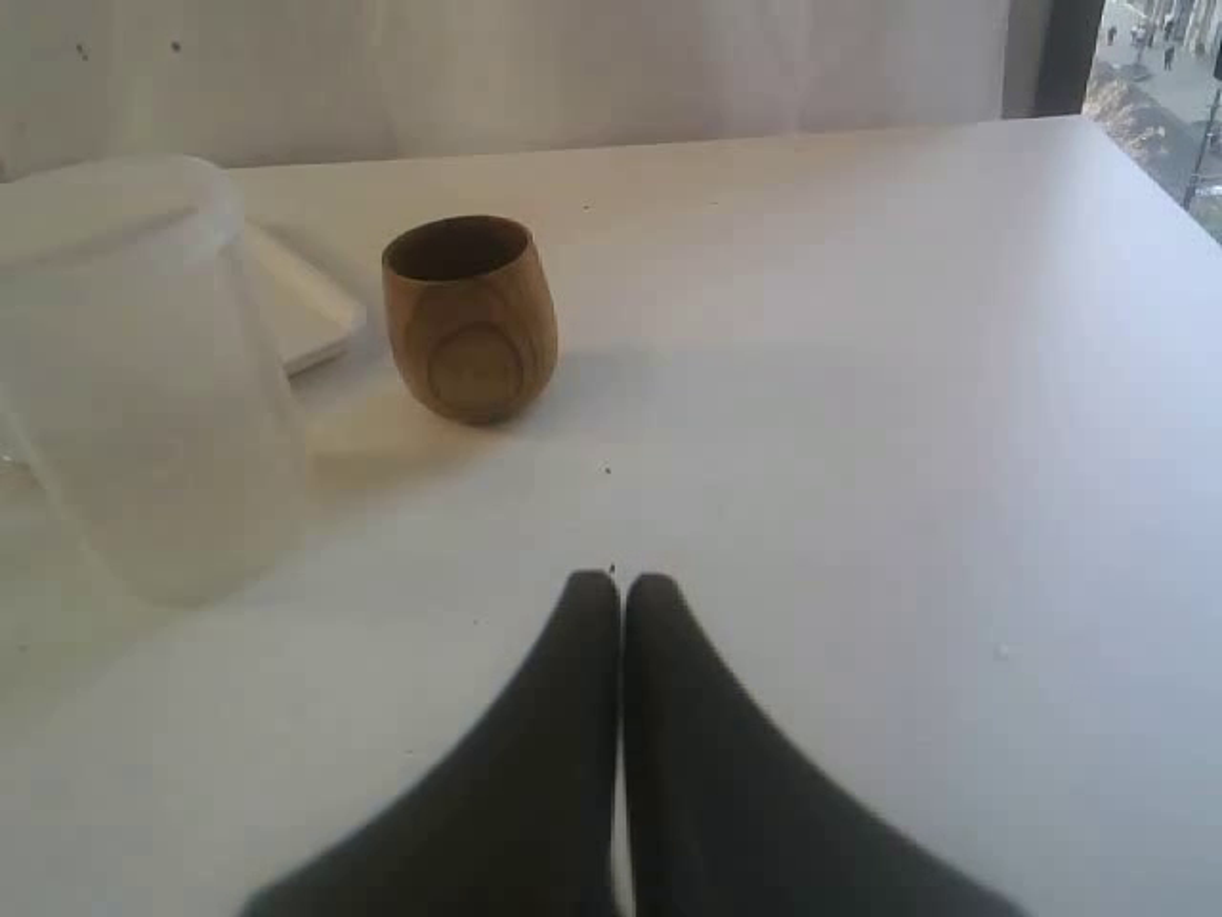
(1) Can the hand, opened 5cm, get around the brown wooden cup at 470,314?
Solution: No.
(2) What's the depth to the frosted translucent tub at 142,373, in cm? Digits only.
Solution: 31.7
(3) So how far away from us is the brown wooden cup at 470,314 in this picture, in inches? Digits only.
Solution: 16.5
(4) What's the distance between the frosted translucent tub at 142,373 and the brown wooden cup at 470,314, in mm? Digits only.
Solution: 143
